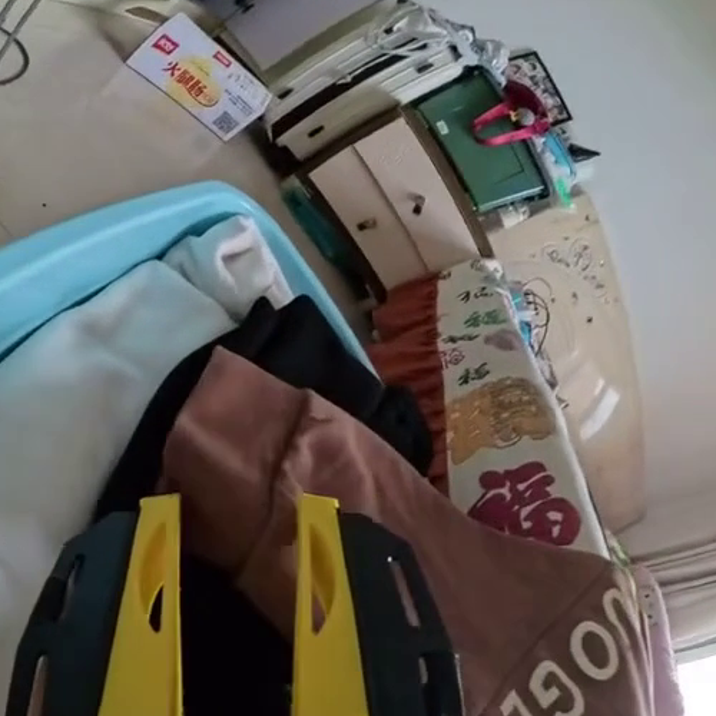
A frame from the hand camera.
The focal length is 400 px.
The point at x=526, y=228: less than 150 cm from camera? no
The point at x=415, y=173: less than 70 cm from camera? no
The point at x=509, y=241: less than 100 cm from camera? no
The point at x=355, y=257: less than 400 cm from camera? yes
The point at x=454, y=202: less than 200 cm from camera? yes
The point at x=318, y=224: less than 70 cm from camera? no
